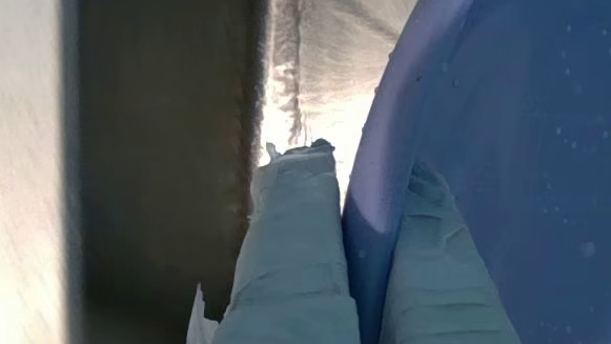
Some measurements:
Which object, the spot at (353,56) or the spot at (26,68), has more distance to the camera?
Answer:
The spot at (353,56).
Is distance camera to the spot at (374,71) smaller than 1 metre? Write 1 for yes and 0 for no.
Answer:
1
How much farther into the scene does the spot at (286,53) lie than the spot at (127,253)?
Answer:
0.106 metres.
Looking at this photo, is the spot at (8,26) farther from the camera than the spot at (171,214)? Write 1 for yes and 0 for no.
Answer:
0
The spot at (8,26) to the spot at (286,53), how far?
Answer:
0.228 metres.
